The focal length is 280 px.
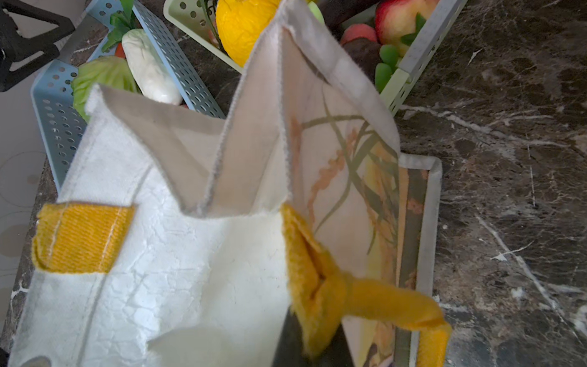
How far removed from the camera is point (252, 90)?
95 mm

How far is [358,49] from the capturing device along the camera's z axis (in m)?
0.219

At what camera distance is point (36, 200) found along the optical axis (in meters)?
0.577

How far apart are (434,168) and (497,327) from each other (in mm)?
129

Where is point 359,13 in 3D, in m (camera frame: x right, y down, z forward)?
(0.067, -0.162, 0.269)

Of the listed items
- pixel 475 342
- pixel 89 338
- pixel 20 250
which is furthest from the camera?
pixel 20 250

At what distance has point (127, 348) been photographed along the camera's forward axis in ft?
0.750

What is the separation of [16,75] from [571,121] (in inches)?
22.94

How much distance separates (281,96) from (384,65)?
0.158 m

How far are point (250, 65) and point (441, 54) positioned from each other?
0.823 feet

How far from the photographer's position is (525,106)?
0.744 ft

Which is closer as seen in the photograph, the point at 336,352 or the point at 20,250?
the point at 336,352

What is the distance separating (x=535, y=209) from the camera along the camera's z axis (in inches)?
8.60

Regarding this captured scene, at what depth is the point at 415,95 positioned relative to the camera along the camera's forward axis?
26.9cm

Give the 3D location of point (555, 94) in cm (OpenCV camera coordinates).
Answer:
(22.4, -7.1, 21.7)

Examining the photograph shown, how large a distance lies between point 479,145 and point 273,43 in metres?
0.232

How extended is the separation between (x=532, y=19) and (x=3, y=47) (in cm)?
51.5

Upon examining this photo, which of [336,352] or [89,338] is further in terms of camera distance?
[89,338]

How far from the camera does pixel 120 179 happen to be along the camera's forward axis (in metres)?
0.164

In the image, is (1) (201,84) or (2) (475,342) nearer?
(2) (475,342)

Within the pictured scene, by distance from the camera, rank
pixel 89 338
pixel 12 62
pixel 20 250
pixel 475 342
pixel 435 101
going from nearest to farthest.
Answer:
pixel 89 338
pixel 475 342
pixel 435 101
pixel 12 62
pixel 20 250

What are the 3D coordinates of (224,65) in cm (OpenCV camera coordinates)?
(-9.5, -15.4, 38.5)

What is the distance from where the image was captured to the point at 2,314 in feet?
1.949
